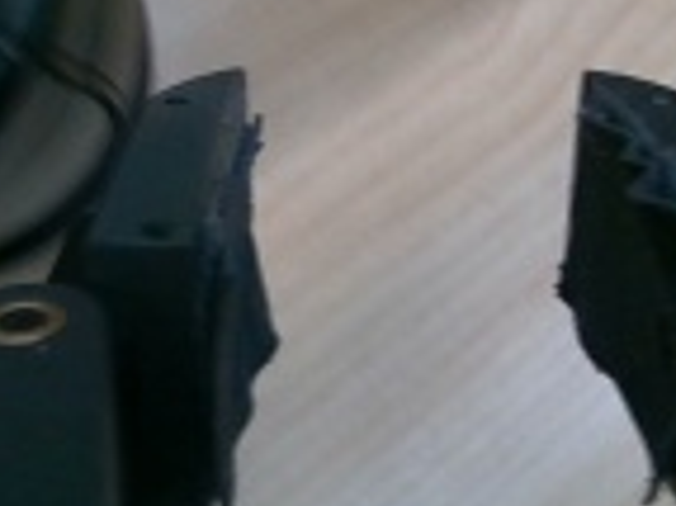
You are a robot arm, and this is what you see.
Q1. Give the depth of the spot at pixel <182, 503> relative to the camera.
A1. Approximately 8.3 centimetres.

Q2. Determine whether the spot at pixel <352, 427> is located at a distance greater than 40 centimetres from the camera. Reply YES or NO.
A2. NO.

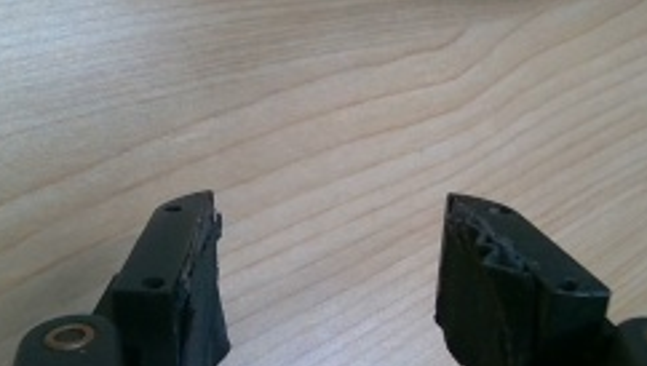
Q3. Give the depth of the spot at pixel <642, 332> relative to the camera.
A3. Approximately 7.3 centimetres.

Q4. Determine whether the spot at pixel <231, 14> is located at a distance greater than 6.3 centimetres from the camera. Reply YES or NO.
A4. YES.

